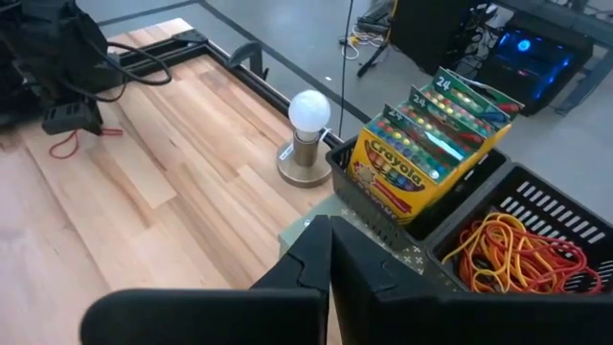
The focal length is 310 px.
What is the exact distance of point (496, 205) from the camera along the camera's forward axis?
322 millimetres

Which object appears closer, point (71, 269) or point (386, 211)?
point (386, 211)

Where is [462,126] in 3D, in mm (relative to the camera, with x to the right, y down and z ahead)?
(124, -38, 242)

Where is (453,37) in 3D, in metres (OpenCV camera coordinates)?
(1.022, -0.930, 2.094)

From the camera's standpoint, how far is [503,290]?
251 millimetres

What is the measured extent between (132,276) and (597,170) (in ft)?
7.928

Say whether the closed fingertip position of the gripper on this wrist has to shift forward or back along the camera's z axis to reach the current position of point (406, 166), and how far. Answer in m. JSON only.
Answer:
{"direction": "forward", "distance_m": 0.119}

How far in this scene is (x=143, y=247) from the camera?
420 mm

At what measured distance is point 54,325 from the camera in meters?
0.353

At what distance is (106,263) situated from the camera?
40.2cm

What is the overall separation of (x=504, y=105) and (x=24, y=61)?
561 mm

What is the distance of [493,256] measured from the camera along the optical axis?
265 millimetres

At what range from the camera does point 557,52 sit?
6.030 feet

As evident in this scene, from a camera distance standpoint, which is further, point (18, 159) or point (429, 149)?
point (18, 159)

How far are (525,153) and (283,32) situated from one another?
6.415 ft

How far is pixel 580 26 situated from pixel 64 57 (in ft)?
8.420

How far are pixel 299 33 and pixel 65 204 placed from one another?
244.8cm

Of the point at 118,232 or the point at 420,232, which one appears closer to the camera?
the point at 420,232

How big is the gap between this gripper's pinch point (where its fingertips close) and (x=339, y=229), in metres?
0.019

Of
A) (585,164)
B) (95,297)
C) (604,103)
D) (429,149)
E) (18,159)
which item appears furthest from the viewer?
(604,103)

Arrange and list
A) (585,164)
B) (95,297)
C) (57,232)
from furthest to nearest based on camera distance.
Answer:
(585,164) > (57,232) > (95,297)

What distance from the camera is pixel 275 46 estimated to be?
239.1 centimetres

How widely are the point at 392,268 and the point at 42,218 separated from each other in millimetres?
534

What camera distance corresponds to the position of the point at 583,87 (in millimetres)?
2023

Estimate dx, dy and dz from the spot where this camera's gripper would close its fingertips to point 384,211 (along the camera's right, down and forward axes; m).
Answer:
(0.055, 0.012, 0.143)

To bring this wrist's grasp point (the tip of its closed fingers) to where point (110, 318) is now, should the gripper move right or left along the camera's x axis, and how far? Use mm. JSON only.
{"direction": "left", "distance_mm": 32}

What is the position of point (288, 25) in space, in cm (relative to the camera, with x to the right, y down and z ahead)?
(-12.8, -126.5, 262.1)
